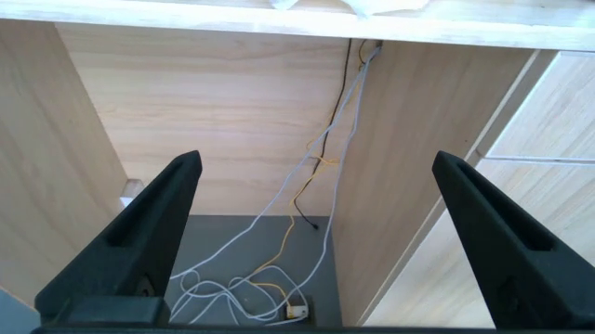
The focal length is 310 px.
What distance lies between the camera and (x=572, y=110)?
12.82 inches

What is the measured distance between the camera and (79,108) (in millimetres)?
789

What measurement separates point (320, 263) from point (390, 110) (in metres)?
0.666

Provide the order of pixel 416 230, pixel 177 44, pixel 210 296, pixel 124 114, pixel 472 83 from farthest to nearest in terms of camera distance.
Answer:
pixel 210 296 → pixel 124 114 → pixel 177 44 → pixel 416 230 → pixel 472 83

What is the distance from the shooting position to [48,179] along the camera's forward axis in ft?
2.310

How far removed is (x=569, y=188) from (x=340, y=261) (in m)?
0.704

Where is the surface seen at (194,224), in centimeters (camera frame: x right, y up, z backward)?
(-39.0, -18.9, -117.9)

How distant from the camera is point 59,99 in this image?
72.1 cm

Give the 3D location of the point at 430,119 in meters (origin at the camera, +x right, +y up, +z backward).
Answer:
(0.210, 0.089, -0.481)

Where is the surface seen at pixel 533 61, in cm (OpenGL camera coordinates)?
(23.0, 11.2, -29.7)

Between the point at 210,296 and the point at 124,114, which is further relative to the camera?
the point at 210,296

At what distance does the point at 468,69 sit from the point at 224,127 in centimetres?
68.3

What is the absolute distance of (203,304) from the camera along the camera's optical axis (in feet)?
3.342

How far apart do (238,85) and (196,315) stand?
2.424 feet

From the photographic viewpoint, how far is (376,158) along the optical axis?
722mm

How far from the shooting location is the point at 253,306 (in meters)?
1.021

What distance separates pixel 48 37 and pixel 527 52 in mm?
886

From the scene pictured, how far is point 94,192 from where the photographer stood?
86.5cm

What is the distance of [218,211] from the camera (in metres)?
1.225

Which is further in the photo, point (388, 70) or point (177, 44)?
point (177, 44)

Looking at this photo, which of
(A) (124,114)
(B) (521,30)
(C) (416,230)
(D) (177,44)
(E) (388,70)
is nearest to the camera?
(B) (521,30)

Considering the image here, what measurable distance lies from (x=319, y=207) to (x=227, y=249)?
1.253ft

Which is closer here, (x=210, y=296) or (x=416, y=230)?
(x=416, y=230)
